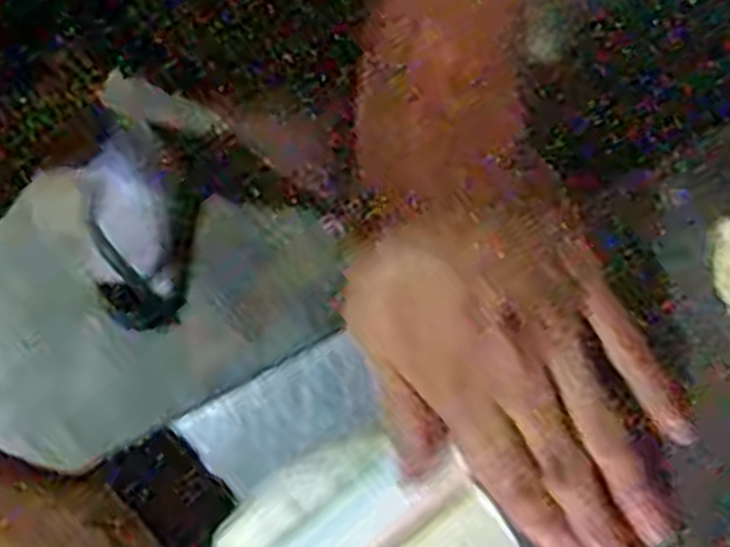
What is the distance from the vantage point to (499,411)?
0.368 meters

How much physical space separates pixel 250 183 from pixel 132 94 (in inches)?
1.92

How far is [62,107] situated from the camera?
355mm

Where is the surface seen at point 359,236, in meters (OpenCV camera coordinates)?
(-0.002, -0.013, 0.369)

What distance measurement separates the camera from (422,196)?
0.361 metres

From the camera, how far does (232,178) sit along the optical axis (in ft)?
1.198

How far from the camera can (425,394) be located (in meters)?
0.370

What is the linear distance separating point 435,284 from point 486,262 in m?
0.019

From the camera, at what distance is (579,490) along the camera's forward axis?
14.93 inches

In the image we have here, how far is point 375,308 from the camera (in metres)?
0.372

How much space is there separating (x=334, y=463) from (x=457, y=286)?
0.084 metres

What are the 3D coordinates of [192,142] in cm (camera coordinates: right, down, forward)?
(-5.8, -4.5, 36.2)

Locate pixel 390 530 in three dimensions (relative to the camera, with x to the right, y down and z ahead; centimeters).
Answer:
(1.0, 9.5, 40.0)

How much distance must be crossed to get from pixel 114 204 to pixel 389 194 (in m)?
0.093

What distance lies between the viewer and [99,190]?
0.363 m

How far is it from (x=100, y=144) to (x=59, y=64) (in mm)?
29

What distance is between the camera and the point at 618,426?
0.380m

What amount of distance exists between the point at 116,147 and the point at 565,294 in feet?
0.528
